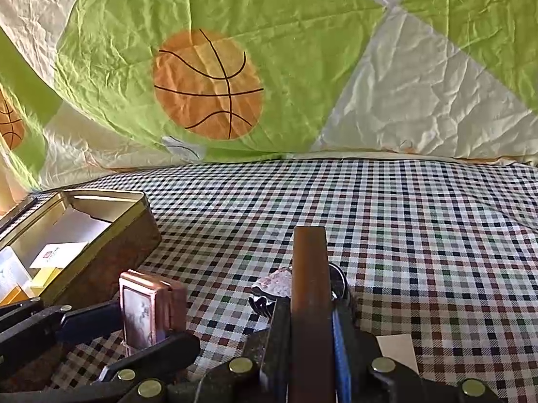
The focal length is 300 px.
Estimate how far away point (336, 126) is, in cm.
36.0
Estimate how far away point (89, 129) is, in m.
0.39
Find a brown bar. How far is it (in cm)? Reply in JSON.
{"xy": [310, 383], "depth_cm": 8.8}
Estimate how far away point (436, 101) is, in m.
0.33
